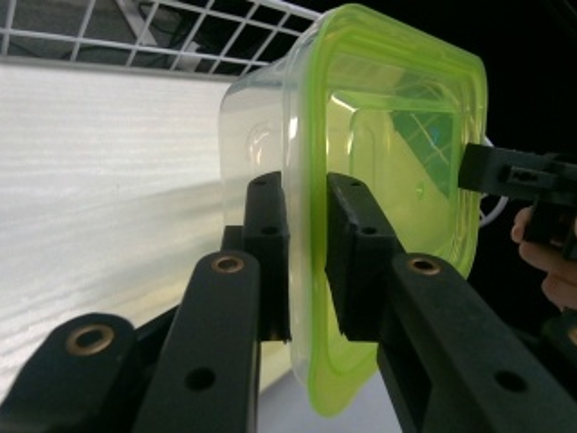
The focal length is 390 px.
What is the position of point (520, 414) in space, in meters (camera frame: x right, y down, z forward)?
(0.027, 0.023, 0.047)

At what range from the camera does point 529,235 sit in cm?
25.1

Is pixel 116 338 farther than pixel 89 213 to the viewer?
No

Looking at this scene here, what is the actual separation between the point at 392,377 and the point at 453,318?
0.074ft

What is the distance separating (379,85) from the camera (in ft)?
0.60

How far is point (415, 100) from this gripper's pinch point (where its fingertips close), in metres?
0.12

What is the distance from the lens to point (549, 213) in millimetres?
243

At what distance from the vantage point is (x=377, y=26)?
0.480 feet

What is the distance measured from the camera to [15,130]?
276 millimetres

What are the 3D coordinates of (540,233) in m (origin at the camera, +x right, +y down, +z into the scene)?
(0.157, 0.011, 0.248)

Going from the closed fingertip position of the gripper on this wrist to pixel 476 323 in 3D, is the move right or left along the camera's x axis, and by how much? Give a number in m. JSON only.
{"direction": "right", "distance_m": 0.028}

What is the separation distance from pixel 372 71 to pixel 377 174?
0.05m

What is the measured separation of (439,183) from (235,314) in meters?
0.19

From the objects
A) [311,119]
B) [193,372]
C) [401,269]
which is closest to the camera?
[193,372]

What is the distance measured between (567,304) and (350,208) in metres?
0.23

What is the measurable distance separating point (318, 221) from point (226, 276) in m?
0.04

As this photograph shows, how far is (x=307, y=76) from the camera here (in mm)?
102

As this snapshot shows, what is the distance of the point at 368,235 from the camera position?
82mm

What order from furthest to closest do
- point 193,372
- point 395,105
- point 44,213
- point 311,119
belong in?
point 44,213
point 395,105
point 311,119
point 193,372

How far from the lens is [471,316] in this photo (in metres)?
0.06

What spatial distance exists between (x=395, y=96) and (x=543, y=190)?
3.55 inches

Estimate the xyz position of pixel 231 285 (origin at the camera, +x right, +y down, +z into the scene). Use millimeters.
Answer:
(-10, 12, 69)

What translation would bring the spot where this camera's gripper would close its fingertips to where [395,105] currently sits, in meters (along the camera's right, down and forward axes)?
(0.051, -0.050, 0.086)

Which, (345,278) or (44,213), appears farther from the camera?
(44,213)

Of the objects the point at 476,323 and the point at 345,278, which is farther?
the point at 345,278

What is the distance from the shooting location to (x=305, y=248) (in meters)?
0.11

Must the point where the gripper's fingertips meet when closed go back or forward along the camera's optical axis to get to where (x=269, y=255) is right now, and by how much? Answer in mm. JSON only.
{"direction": "back", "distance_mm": 26}
